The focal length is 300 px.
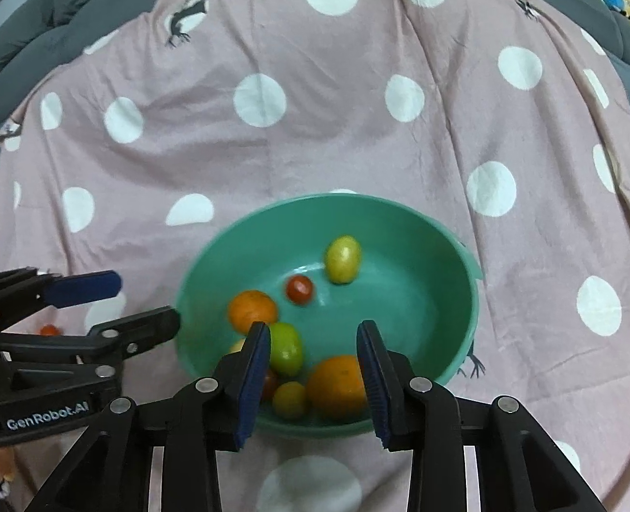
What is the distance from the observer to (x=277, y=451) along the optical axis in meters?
0.175

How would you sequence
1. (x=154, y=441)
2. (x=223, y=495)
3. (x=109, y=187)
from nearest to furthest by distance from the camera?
(x=154, y=441) < (x=223, y=495) < (x=109, y=187)

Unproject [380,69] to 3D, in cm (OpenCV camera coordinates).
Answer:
(8.7, -24.7, 33.3)

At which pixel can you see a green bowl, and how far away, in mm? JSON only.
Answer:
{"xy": [220, 259], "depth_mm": 241}

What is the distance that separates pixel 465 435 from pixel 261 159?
374 mm

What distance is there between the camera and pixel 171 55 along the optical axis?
0.966 feet

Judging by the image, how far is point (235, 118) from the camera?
0.342m

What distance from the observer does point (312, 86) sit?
1.089 ft

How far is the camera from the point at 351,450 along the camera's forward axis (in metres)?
0.172

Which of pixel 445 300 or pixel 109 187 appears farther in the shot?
pixel 109 187

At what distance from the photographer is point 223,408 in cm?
7.2

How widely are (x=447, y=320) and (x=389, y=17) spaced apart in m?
0.392

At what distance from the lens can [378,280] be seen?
0.275 meters

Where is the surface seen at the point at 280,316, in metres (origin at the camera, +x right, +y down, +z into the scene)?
(-0.031, 0.055, 0.268)

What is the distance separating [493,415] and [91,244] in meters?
0.471

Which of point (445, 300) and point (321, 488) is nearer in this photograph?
point (321, 488)

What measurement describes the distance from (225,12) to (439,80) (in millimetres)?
303

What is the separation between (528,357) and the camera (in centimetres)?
21.2

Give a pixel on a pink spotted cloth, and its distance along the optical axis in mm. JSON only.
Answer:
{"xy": [342, 113], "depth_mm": 358}
